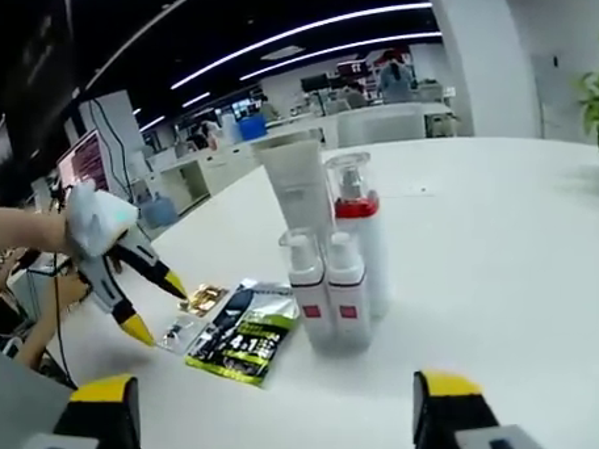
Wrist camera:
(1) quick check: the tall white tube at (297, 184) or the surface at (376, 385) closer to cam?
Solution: The surface at (376, 385).
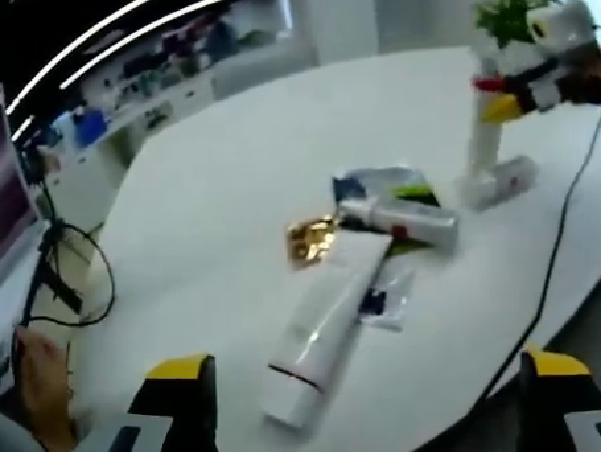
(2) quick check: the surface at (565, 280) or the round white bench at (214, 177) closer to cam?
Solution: The surface at (565, 280).
